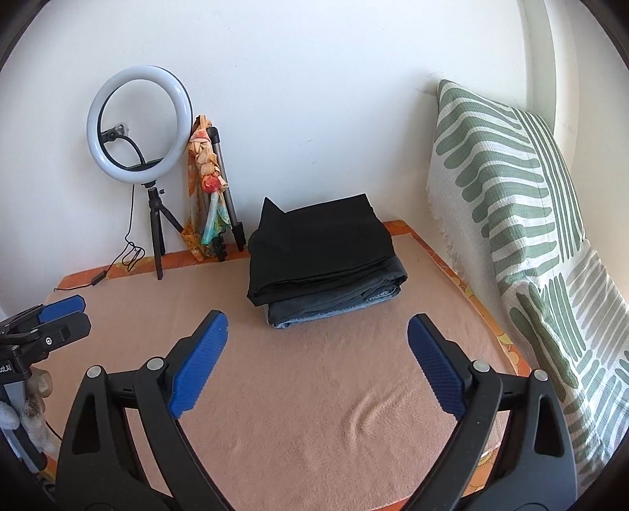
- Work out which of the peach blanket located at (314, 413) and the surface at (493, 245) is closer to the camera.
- The peach blanket located at (314, 413).
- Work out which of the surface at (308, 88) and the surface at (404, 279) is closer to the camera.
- The surface at (404, 279).
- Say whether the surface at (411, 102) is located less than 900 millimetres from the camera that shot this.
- Yep.
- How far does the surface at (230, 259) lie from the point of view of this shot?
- 547 millimetres.
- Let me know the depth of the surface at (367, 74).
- 444 millimetres.
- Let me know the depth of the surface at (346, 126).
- 510 millimetres.
